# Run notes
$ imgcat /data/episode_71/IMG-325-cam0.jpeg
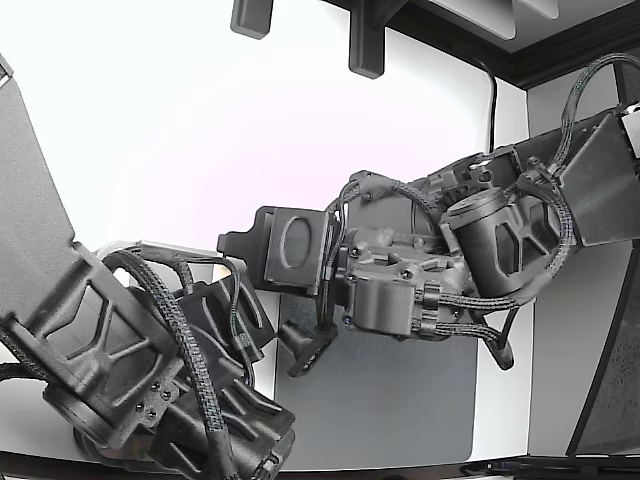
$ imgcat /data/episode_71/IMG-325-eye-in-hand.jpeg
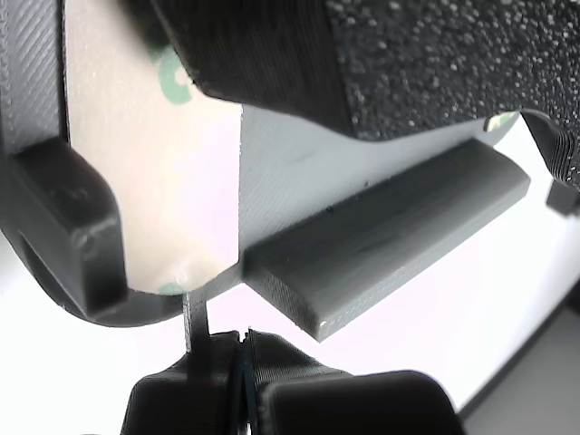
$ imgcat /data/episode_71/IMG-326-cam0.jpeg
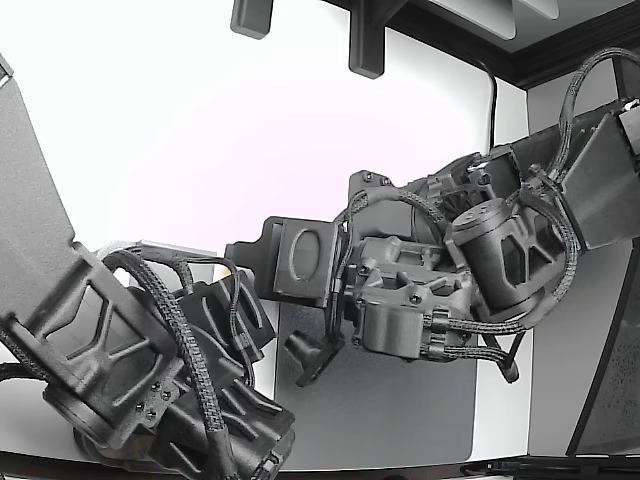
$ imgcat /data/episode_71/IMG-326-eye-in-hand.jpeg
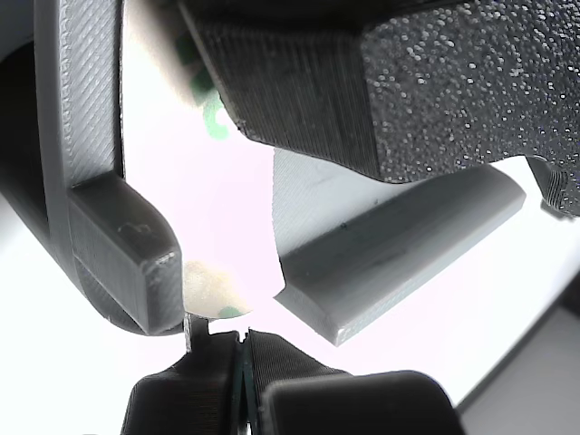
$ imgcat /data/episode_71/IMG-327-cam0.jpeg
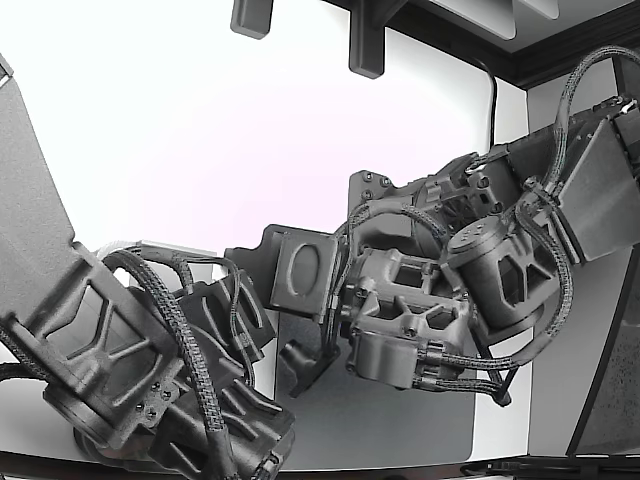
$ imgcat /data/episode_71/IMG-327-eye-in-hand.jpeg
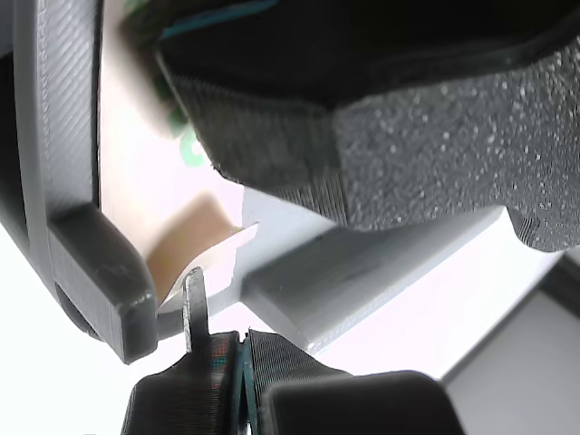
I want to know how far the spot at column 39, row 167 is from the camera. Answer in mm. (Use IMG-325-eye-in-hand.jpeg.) 70 millimetres
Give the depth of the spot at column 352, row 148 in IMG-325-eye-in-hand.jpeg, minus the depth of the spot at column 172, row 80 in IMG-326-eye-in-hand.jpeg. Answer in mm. 43 millimetres
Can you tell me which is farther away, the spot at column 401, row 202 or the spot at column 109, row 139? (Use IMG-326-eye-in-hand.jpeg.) the spot at column 401, row 202
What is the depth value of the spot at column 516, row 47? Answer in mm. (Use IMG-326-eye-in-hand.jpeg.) 64 millimetres
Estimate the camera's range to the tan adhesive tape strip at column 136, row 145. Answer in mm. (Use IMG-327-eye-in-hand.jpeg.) 89 millimetres
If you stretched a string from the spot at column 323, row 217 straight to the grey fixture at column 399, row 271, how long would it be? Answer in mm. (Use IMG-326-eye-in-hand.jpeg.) 21 millimetres
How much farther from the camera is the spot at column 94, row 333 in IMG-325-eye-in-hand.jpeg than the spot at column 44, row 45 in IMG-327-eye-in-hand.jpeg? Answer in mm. 103 millimetres
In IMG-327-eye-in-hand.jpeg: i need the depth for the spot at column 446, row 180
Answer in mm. 77 millimetres
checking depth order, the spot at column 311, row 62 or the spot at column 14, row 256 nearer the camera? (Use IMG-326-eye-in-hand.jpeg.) the spot at column 311, row 62
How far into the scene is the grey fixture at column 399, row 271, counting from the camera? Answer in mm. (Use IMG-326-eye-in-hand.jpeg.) 139 millimetres
